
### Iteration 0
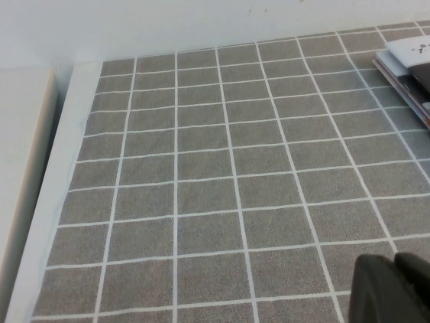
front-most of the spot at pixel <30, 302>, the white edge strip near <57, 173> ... spot at pixel <30, 302>
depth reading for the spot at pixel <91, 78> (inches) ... 22.2
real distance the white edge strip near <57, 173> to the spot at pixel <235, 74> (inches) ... 9.2
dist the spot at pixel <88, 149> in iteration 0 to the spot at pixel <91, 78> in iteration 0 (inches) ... 5.7

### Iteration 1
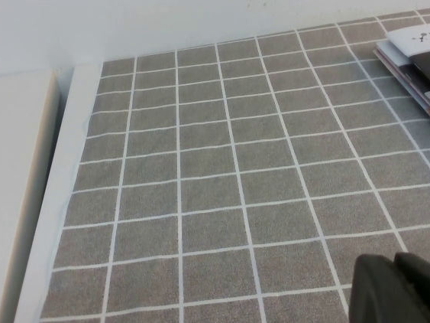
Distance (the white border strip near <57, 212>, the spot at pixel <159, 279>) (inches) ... 4.9
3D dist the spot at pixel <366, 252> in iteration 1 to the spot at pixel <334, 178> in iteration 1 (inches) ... 3.1

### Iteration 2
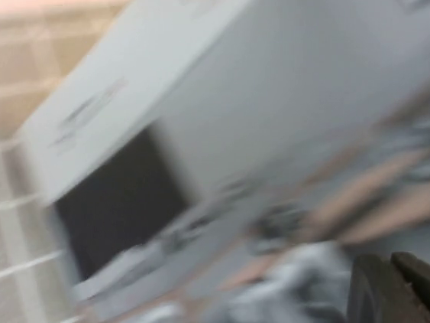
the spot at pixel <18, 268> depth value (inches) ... 12.3
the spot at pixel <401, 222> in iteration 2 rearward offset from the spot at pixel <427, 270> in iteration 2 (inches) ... 4.4
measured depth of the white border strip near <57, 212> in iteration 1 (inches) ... 15.6
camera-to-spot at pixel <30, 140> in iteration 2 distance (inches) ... 13.1
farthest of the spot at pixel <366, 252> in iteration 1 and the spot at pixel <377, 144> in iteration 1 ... spot at pixel <377, 144> in iteration 1
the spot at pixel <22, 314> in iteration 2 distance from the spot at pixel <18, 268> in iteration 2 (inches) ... 1.2
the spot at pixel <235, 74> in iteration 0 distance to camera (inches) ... 21.3
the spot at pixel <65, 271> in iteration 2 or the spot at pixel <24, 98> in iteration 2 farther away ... spot at pixel <24, 98> in iteration 2
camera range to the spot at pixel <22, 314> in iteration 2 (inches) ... 11.7
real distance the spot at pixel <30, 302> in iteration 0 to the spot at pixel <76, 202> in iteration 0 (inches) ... 3.9
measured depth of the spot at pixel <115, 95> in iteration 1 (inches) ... 20.9
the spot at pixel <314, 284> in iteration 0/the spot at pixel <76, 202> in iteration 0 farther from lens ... spot at pixel <76, 202> in iteration 0
